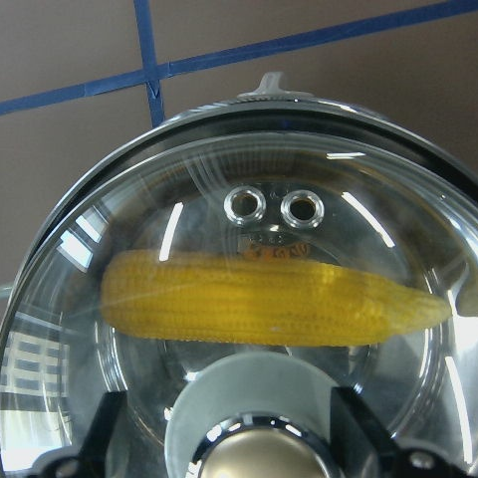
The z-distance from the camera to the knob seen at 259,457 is 13.6 centimetres.
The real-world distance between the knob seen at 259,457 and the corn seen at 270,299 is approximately 9.9 centimetres.
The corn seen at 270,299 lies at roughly 22.7 centimetres from the camera.
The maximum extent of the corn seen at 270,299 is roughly 17.7 centimetres.
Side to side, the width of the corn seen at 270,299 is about 4.8 centimetres.
